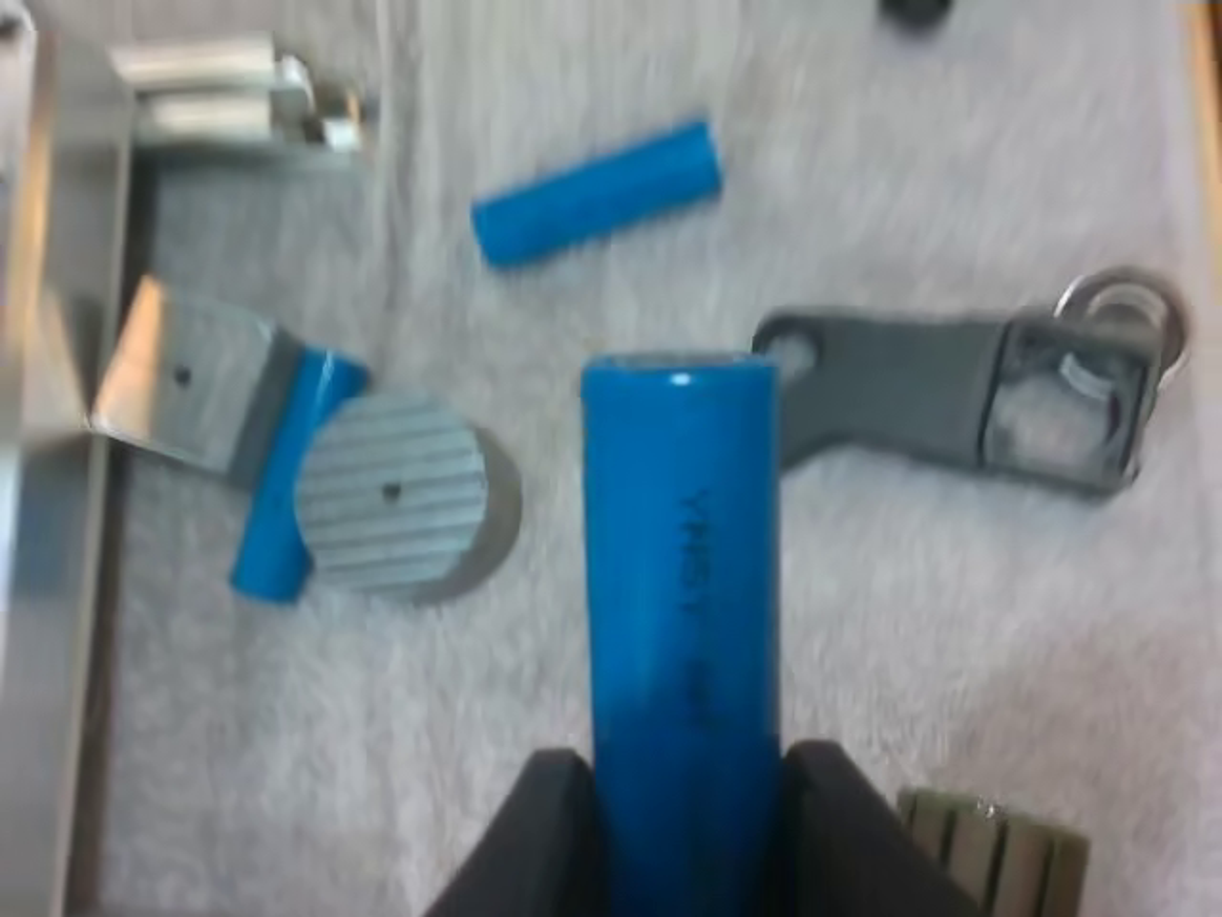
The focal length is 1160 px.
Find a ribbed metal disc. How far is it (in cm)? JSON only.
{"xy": [409, 495], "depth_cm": 28.0}
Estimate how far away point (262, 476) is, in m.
0.30
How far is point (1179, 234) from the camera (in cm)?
28.2
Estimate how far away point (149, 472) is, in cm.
32.5
